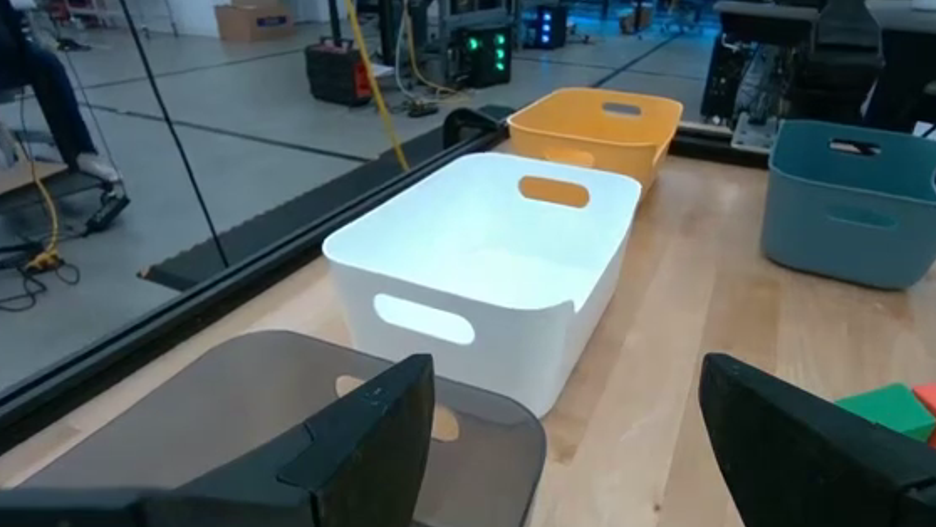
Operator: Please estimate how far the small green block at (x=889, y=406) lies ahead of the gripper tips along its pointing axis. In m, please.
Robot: around 0.147 m
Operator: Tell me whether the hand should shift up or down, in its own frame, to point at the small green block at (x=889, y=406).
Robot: down
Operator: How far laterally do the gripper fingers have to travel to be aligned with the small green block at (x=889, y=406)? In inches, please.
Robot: 7.2 in right
